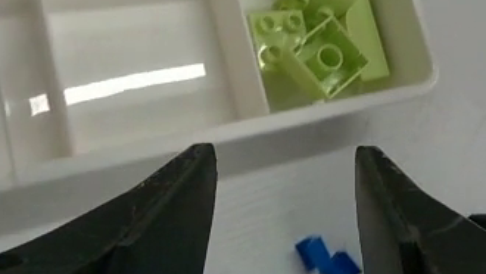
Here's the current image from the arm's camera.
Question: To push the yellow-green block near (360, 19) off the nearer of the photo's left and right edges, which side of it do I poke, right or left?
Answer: left

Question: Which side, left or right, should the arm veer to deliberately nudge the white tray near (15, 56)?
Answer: left

